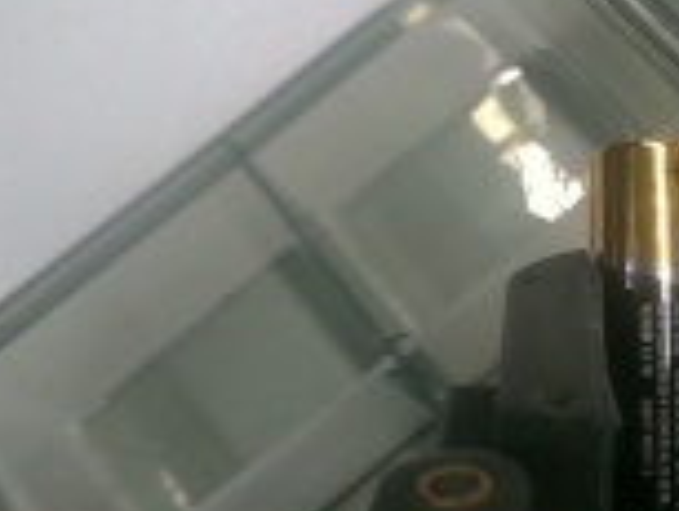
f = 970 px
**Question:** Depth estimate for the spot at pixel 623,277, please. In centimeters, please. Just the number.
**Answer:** 9.7

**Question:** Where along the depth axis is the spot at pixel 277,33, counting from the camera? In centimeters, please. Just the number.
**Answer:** 22.2

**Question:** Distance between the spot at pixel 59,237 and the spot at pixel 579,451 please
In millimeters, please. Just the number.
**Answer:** 167

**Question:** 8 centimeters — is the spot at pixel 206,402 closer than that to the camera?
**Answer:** nope

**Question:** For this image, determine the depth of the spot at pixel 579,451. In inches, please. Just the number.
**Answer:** 2.9

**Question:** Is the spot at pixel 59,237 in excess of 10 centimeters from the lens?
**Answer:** yep

